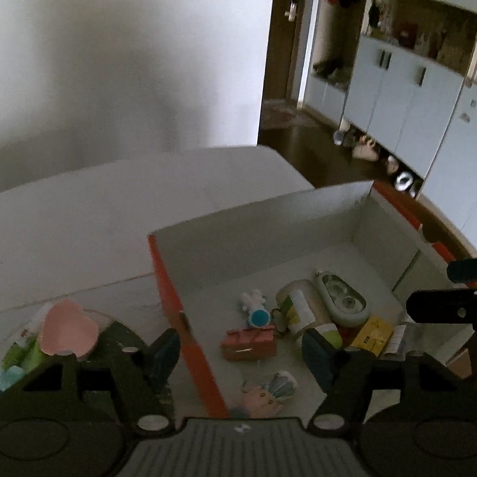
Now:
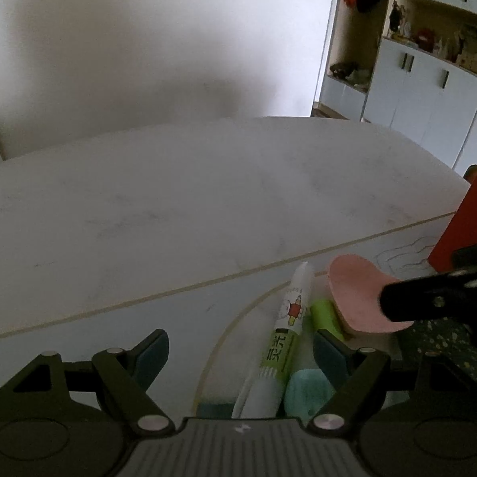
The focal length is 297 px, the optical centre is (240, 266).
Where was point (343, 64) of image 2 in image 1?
[326, 62]
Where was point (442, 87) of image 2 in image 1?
[419, 85]
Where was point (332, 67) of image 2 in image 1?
[315, 66]
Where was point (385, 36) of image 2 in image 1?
[364, 34]
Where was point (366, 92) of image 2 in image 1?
[345, 91]
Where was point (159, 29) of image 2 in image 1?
[96, 60]
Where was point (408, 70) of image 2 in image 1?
[385, 68]
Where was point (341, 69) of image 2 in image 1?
[323, 68]
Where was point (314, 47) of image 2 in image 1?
[255, 57]
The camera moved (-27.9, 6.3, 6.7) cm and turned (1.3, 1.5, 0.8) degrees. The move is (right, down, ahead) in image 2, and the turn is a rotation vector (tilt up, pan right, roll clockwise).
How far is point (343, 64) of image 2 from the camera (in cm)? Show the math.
In image 1: (326, 62)
Lens distortion: too large to triangulate
Depth by eye ≈ 235.4 cm
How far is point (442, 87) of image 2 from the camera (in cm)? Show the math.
In image 1: (419, 85)
Lens distortion: too large to triangulate
Depth by eye ≈ 144.5 cm
